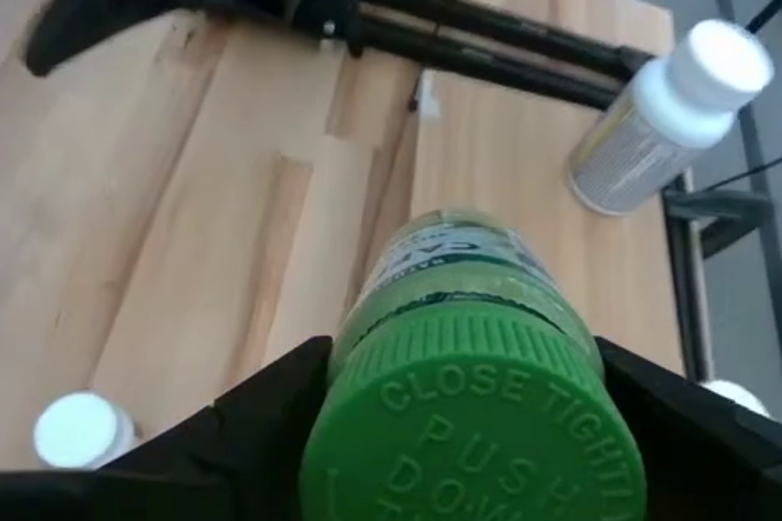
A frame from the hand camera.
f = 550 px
The width of the white bottle at pixel (665,111) is 6.2 centimetres.
From where the picture was taken, the white bottle at pixel (665,111) is about 32.0 centimetres away.
Between the shelf board at pixel (296,177) and the green cap at pixel (472,445), the one that lies farther from the camera is the shelf board.
